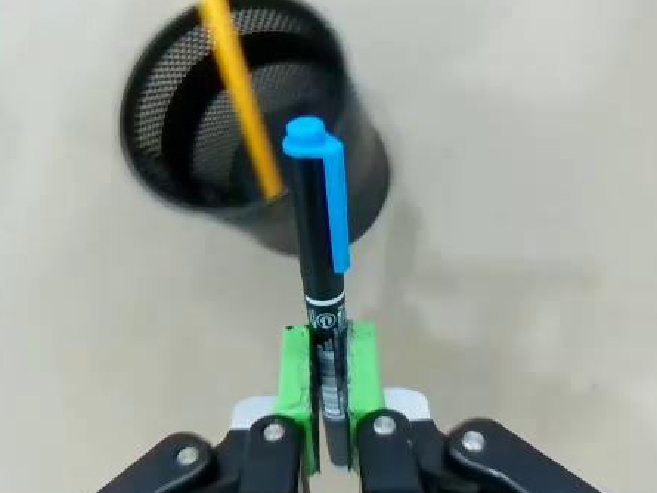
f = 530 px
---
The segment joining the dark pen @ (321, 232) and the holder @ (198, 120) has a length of 12.4 centimeters.
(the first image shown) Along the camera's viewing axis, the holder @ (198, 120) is 21.5 centimeters out.
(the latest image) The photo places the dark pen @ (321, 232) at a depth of 11.5 centimeters.
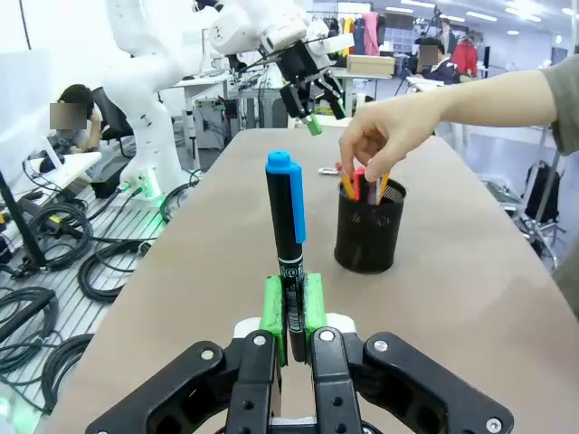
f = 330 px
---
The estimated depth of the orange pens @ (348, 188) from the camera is 36.2 centimeters.
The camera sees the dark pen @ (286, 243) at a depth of 12.2 centimeters.
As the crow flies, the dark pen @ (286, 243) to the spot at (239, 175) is 54.9 centimeters.
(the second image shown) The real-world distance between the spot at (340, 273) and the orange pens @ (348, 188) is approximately 10.9 centimeters.
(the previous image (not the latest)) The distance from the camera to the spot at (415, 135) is 24.8 centimeters.
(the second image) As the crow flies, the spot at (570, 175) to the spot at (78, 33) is 458.9 centimeters.
